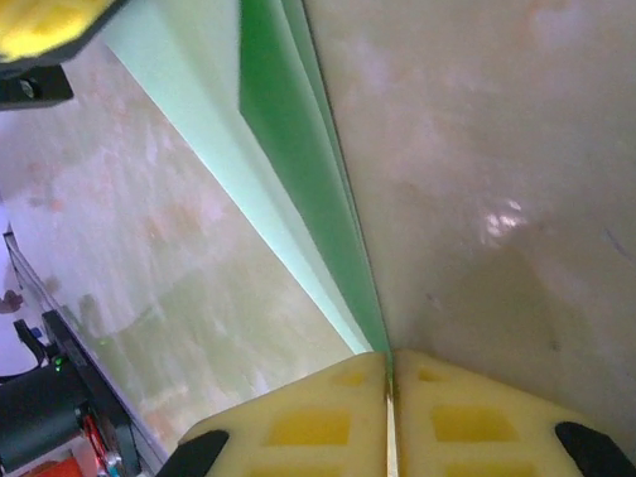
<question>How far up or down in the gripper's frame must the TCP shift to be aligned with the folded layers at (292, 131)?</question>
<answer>4.0 cm up</answer>
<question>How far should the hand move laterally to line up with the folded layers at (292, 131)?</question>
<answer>2.0 cm to the left</answer>
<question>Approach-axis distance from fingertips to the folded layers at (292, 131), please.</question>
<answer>2.5 cm</answer>
